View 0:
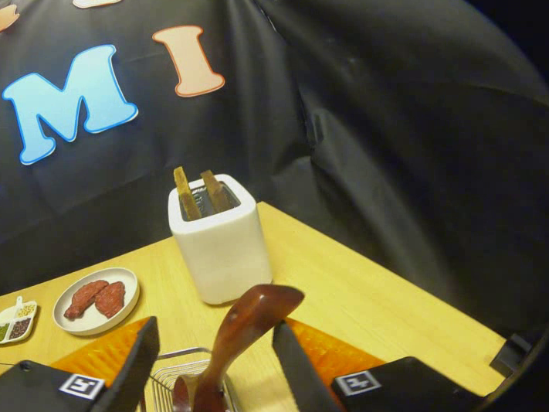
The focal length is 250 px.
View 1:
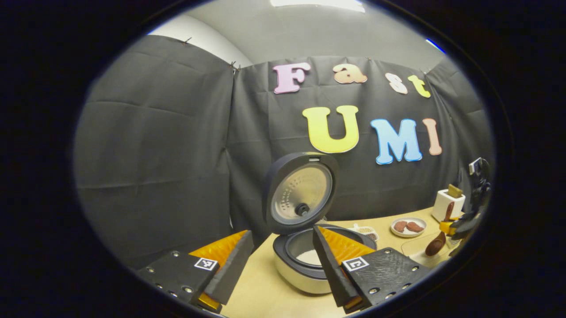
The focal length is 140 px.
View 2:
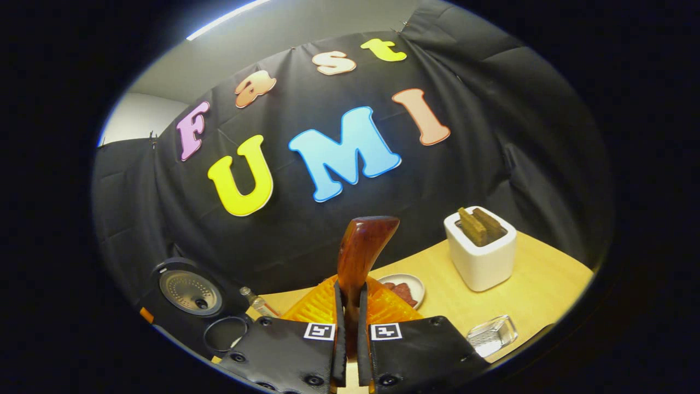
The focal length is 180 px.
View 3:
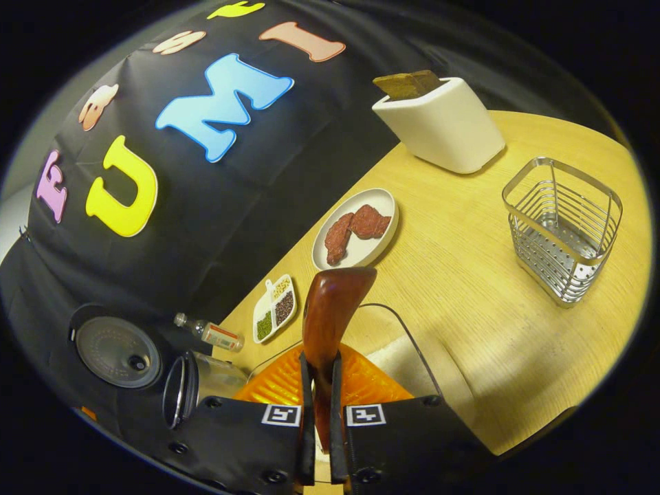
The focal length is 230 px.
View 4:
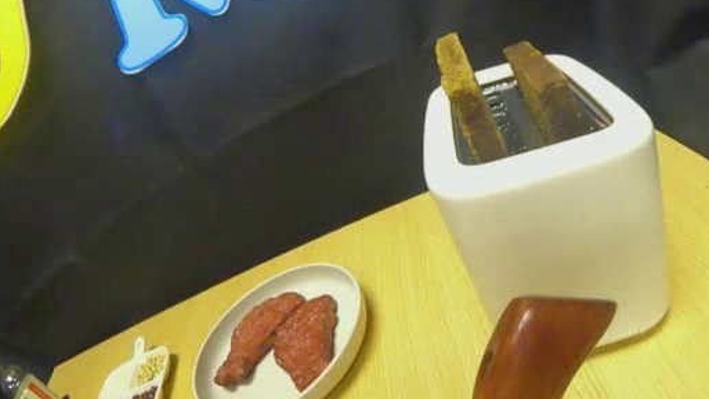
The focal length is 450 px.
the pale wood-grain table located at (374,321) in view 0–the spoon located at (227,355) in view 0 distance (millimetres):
237
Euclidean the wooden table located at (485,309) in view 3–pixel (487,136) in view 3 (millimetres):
271
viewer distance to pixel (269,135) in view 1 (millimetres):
894
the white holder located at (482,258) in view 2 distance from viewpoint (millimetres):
257
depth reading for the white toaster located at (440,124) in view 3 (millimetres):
223
